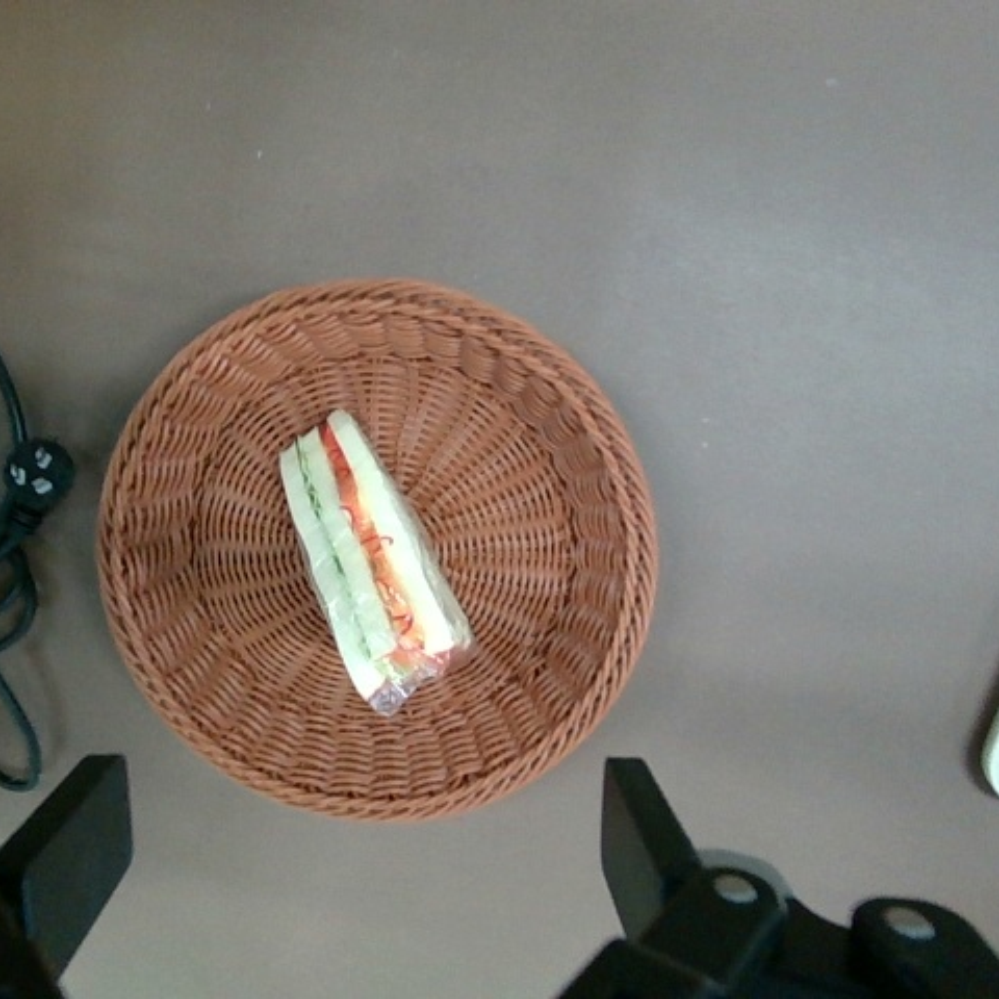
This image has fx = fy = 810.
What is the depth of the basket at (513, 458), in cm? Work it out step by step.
True size ≈ 28.9 cm
Edges: (100, 550), (656, 550)
Size in pixels = 656 − 100 = 556 px
Depth = focal length × true size ÷ size in pixels = 810 × 28.9 ÷ 556 = 42.1 cm
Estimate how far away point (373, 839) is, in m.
0.514
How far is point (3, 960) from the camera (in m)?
0.086
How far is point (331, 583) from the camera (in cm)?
38.0
